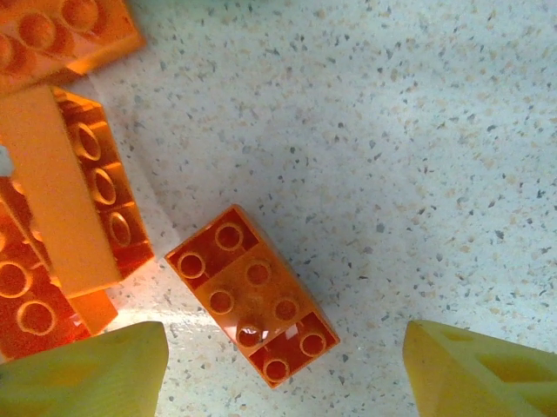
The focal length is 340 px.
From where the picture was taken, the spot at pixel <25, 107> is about 9.9 cm away.
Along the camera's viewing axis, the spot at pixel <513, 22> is 13.0 cm out.
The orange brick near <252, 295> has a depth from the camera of 12.0 cm.
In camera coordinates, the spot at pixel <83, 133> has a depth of 11.5 cm.
